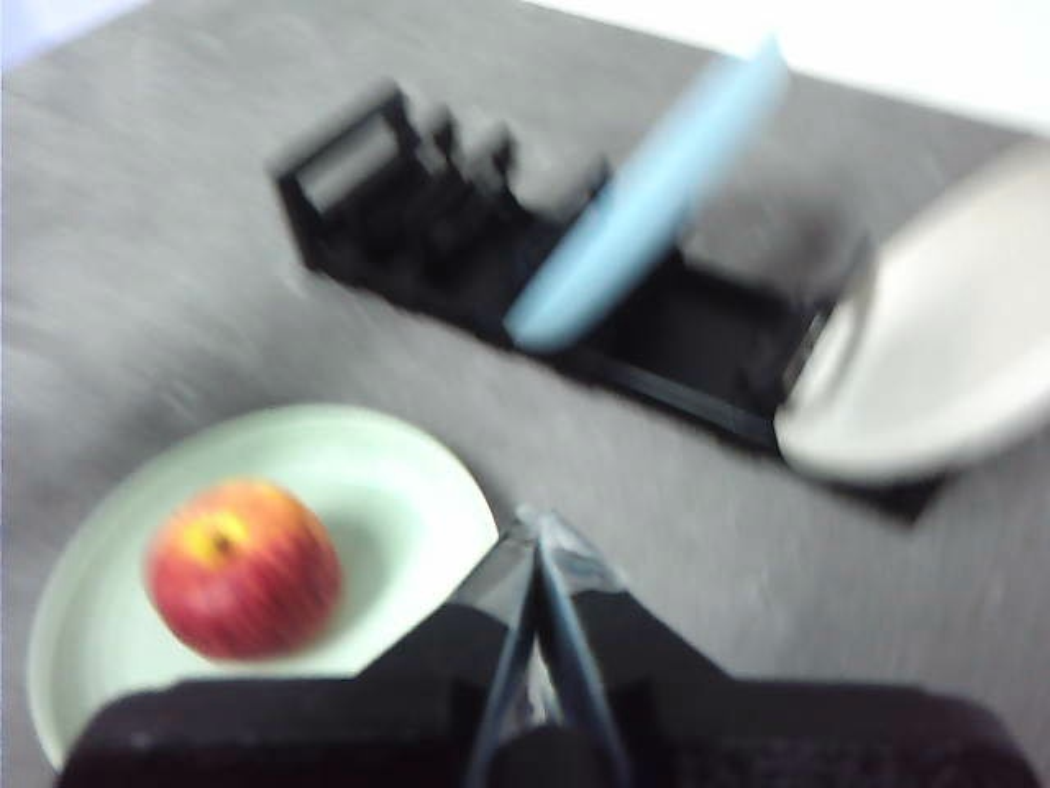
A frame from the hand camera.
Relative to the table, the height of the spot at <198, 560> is 6.7 centimetres.
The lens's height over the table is 33.6 centimetres.
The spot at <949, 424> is 11.6 centimetres above the table.
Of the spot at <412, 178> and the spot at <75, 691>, the spot at <412, 178> is higher.
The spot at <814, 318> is 3.3 centimetres above the table.
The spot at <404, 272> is 2.3 centimetres above the table.
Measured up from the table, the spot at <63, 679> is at 1.8 centimetres.
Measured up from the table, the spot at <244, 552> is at 7.0 centimetres.
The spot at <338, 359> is 0.0 centimetres above the table.
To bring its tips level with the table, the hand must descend 21.5 centimetres.
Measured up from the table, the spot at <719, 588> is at 0.0 centimetres.
